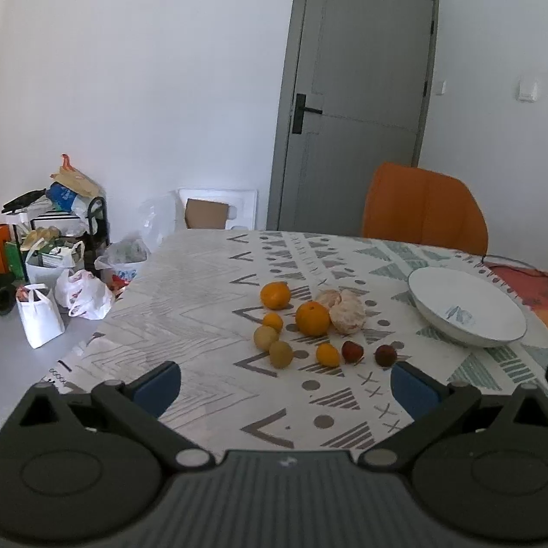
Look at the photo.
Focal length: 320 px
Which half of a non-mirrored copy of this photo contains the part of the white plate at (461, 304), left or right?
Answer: right
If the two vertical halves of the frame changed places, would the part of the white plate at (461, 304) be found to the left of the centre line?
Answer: yes
